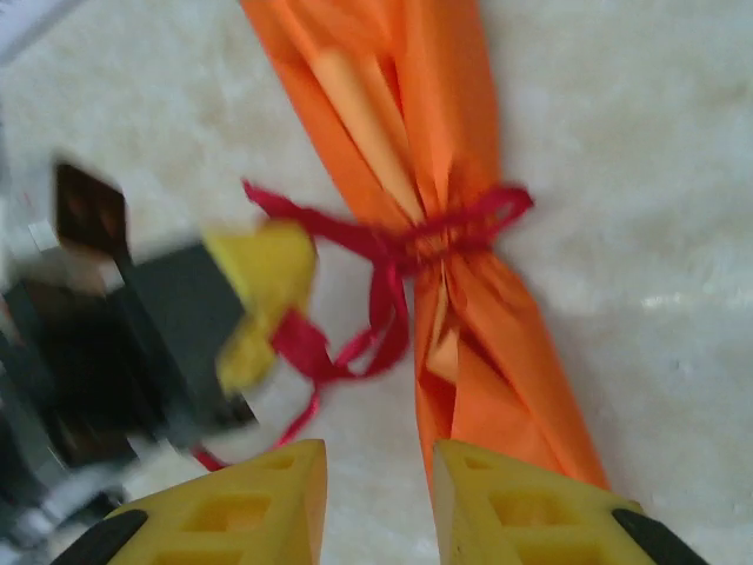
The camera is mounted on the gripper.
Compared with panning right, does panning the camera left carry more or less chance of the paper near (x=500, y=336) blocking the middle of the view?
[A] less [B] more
A

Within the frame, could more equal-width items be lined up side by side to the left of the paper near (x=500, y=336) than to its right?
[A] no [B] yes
B

